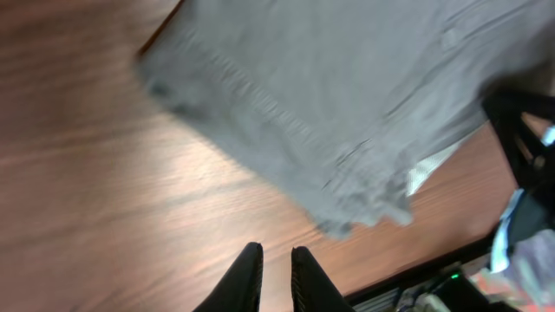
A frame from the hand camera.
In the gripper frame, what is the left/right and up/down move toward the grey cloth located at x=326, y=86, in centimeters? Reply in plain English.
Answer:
Move 3.7 centimeters to the right and 2.5 centimeters up.
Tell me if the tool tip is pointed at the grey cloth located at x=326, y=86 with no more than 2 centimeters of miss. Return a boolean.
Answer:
false
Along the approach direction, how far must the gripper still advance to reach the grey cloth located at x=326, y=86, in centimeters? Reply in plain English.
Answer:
I'd say 14.8 centimeters.
